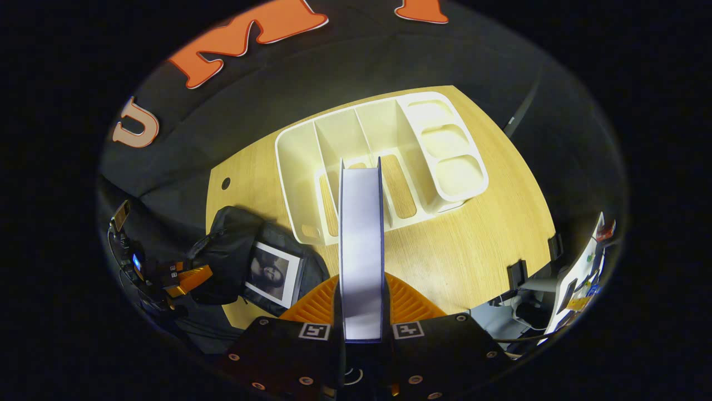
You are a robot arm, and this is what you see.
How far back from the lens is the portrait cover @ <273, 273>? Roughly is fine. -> about 37 centimetres
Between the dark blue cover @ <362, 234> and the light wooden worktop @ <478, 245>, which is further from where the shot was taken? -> the light wooden worktop
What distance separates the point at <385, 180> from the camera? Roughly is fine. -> about 41 centimetres
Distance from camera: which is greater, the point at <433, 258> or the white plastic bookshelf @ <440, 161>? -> the point at <433, 258>
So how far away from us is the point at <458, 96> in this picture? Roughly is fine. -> about 45 centimetres
